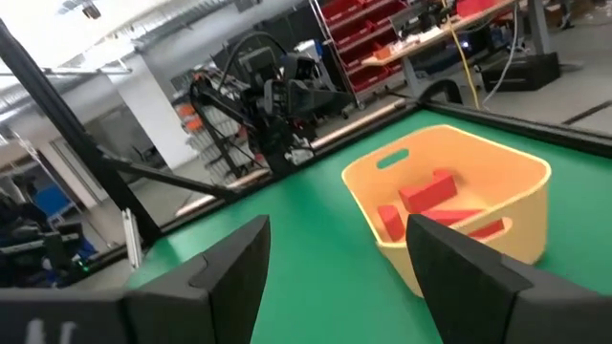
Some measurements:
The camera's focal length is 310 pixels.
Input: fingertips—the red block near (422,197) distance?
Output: About 28.5 cm from the red block near (422,197).
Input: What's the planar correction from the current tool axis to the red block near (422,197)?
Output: Move the gripper 12.5 cm right and 9.8 cm down.
